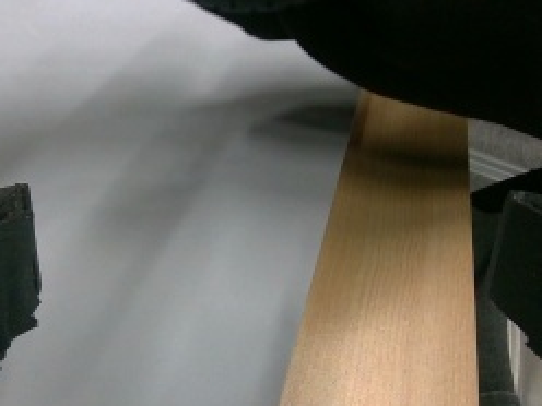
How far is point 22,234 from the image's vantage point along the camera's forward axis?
0.075 m

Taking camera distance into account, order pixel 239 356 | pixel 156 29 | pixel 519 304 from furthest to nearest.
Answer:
1. pixel 156 29
2. pixel 239 356
3. pixel 519 304

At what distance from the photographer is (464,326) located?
0.212m

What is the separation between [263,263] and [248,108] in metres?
0.101

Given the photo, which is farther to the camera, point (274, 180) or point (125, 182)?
point (274, 180)

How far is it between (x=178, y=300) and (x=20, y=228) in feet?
0.325

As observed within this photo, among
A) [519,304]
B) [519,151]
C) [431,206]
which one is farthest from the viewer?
[519,151]

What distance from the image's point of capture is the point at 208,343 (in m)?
0.160

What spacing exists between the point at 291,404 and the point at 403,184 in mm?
142

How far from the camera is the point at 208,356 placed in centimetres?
15.7

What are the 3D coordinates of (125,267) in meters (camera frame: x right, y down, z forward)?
(-0.054, 0.024, 0.171)

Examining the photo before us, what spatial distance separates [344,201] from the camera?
0.249m

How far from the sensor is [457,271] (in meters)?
0.232

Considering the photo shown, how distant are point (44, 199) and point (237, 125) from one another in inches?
4.06

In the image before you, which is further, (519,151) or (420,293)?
(519,151)

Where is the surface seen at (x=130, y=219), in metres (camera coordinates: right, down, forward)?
(-0.057, 0.007, 0.187)

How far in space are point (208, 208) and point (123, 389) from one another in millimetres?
82

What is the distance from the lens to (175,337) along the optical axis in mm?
158

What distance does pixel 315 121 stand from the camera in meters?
0.262

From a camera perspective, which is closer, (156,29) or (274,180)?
(274,180)

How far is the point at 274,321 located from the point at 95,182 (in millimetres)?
94

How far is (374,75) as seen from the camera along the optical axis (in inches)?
8.10

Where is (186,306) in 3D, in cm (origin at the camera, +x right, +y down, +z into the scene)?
(-3.0, 3.7, 16.7)
